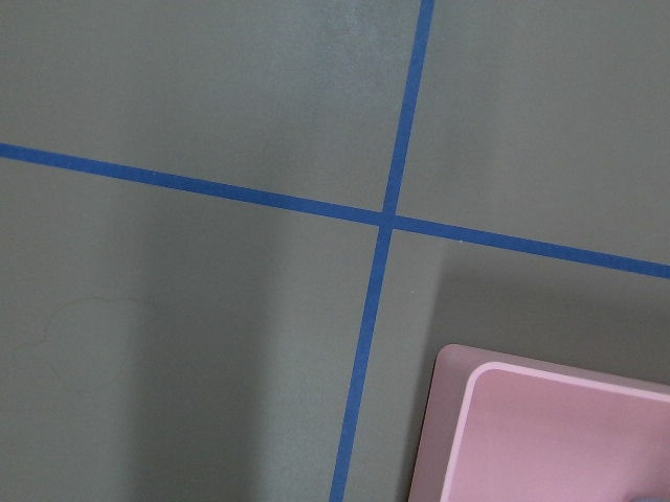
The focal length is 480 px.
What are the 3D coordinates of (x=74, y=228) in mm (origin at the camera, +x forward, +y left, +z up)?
(349, 189, 15)

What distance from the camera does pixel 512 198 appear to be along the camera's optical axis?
14.07 inches

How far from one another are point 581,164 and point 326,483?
30.1cm

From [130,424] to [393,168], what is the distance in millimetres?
266

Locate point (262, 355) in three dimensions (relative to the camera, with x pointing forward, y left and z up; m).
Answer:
(0.353, 0.054, -0.077)

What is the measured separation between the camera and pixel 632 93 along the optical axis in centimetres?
36.0

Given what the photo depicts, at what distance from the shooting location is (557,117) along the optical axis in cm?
35.8

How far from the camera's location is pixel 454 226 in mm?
356

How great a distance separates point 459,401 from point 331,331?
0.383 ft

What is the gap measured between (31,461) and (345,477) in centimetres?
22.8

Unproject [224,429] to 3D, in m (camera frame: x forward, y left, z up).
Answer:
(0.352, 0.081, -0.131)

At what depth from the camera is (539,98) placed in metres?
0.358

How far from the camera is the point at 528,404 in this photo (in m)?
0.356

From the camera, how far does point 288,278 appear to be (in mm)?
353

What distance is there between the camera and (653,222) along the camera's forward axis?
36.0cm

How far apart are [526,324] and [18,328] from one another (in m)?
0.369

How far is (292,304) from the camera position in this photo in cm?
35.3

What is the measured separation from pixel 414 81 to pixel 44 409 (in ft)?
1.179
